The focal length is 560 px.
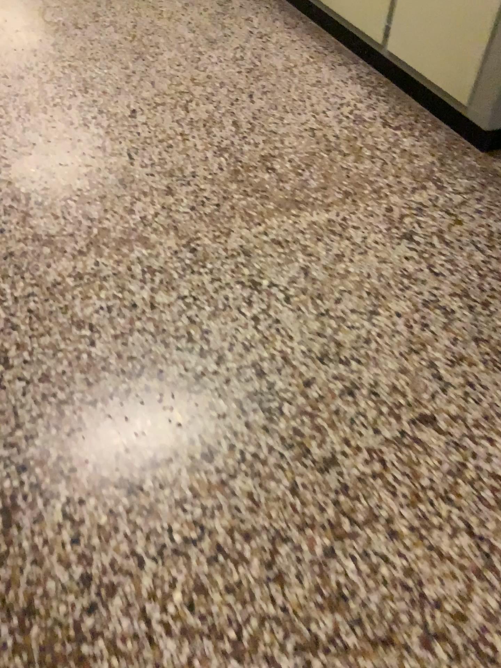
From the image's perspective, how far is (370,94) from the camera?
2.68 meters

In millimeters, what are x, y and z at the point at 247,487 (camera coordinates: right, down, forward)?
(-4, 364, 1265)

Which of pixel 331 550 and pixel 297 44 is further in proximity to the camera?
pixel 297 44

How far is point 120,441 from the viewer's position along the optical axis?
133 cm

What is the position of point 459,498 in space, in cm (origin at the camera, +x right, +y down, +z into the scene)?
(48, 39, 127)

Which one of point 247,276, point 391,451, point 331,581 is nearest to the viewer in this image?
point 331,581

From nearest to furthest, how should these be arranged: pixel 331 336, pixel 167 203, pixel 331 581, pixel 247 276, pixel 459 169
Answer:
pixel 331 581
pixel 331 336
pixel 247 276
pixel 167 203
pixel 459 169

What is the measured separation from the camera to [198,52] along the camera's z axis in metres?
2.94

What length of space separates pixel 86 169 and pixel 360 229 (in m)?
1.06

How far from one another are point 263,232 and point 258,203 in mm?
169

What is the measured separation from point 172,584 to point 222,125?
190 cm

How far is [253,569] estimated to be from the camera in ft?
3.75

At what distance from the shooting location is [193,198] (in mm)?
2029

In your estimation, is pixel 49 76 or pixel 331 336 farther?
pixel 49 76

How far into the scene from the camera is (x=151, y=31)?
10.2 ft

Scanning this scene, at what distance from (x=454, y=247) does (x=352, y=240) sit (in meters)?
0.35

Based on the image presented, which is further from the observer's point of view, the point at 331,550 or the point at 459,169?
the point at 459,169

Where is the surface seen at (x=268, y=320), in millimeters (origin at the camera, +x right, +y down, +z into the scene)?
(56, -18, 1622)

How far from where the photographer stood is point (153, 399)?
141 centimetres

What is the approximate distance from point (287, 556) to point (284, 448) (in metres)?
0.25

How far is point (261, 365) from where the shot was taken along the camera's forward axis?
1.51 meters

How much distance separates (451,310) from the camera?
1.68m

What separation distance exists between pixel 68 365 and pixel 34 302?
28cm
